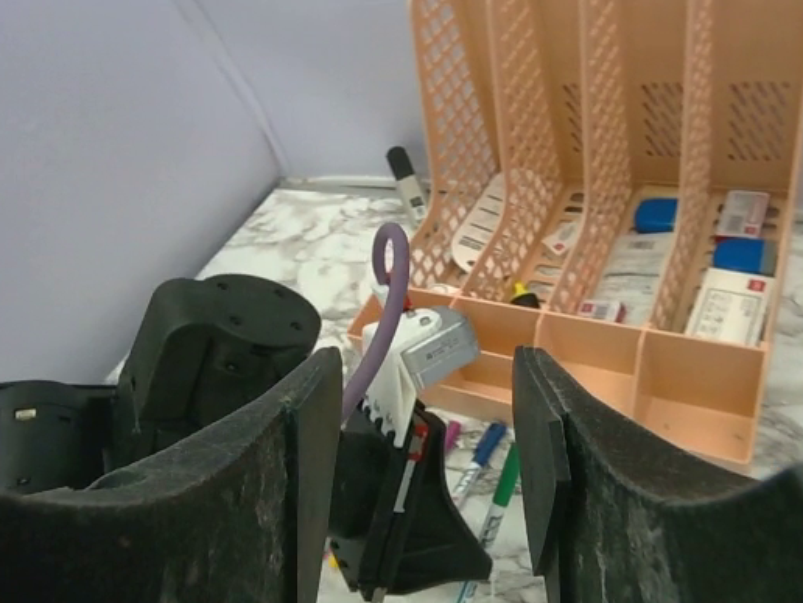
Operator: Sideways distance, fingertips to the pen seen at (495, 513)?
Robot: right by 1.5 inches
